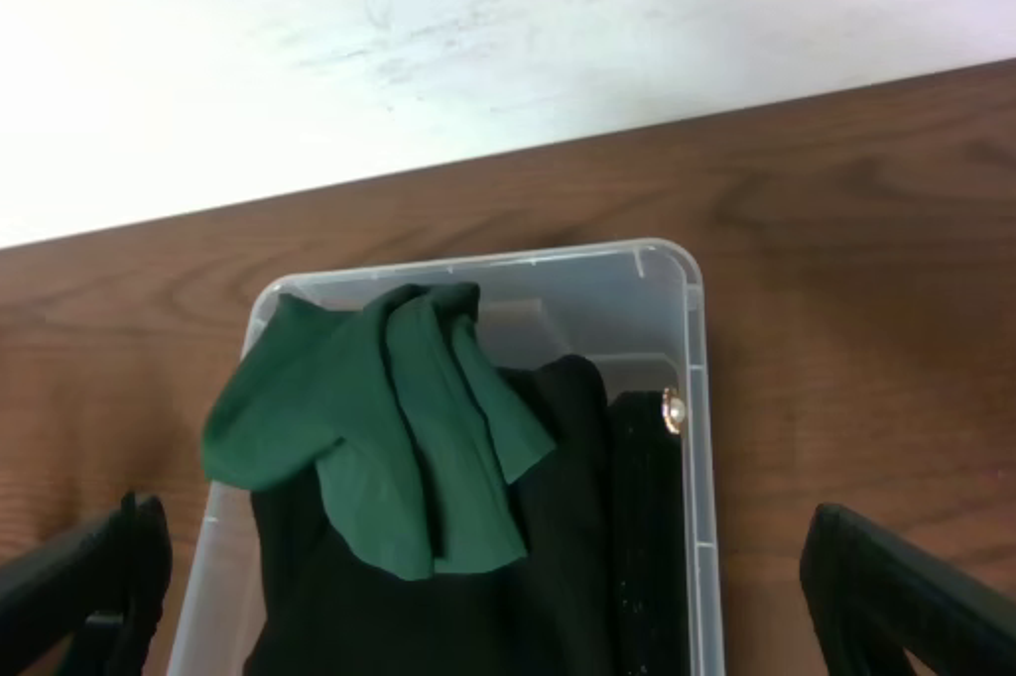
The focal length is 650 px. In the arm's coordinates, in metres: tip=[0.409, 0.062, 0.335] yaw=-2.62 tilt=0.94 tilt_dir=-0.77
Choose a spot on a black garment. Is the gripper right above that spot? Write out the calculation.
Black garment: at (645, 474)
Going straight down, the gripper lands at: (669, 608)
Offset right in the image ≈ -0.004 m
Offset up in the image ≈ 0.060 m
Image right, in the arm's axes = (cos(yaw), sin(yaw)) = (cos(-2.62), sin(-2.62)) = (-0.867, -0.498)
Image up, in the arm's axes = (-sin(yaw), cos(yaw)) = (0.498, -0.867)
Move = offset right * image right + offset up * image up = -0.004 * (-0.867, -0.498) + 0.060 * (0.498, -0.867) = (0.033, -0.050) m
New position = tip + move = (0.409, 0.062) + (0.033, -0.050) = (0.442, 0.012) m
Length of the move = sqrt(0.033^2 + (-0.050)^2) = 0.060 m
Lined up (within 0.02 m)? 0.060 >= 0.02, so no
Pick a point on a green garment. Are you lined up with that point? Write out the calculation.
Green garment: at (368, 395)
Going straight down, the gripper lands at: (669, 608)
Offset right in the image ≈ -0.128 m
Offset up in the image ≈ 0.096 m
Image right, in the arm's axes = (cos(yaw), sin(yaw)) = (cos(-2.62), sin(-2.62)) = (-0.867, -0.498)
Image up, in the arm's axes = (-sin(yaw), cos(yaw)) = (0.498, -0.867)
Move = offset right * image right + offset up * image up = -0.128 * (-0.867, -0.498) + 0.096 * (0.498, -0.867) = (0.159, -0.019) m
New position = tip + move = (0.409, 0.062) + (0.159, -0.019) = (0.568, 0.043) m
Length of the move = sqrt(0.159^2 + (-0.019)^2) = 0.160 m
Lined up (within 0.02 m)? 0.160 >= 0.02, so no
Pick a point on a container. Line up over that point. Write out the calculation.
Container: at (598, 300)
Going straight down, the gripper lands at: (669, 608)
Offset right in the image ≈ -0.028 m
Offset up in the image ≈ 0.181 m
Image right, in the arm's axes = (cos(yaw), sin(yaw)) = (cos(-2.62), sin(-2.62)) = (-0.867, -0.498)
Image up, in the arm's axes = (-sin(yaw), cos(yaw)) = (0.498, -0.867)
Move = offset right * image right + offset up * image up = -0.028 * (-0.867, -0.498) + 0.181 * (0.498, -0.867) = (0.114, -0.143) m
New position = tip + move = (0.409, 0.062) + (0.114, -0.143) = (0.523, -0.081) m
Length of the move = sqrt(0.114^2 + (-0.143)^2) = 0.183 m
Lined up before moving (within 0.02 m)? 0.183 >= 0.02, so no
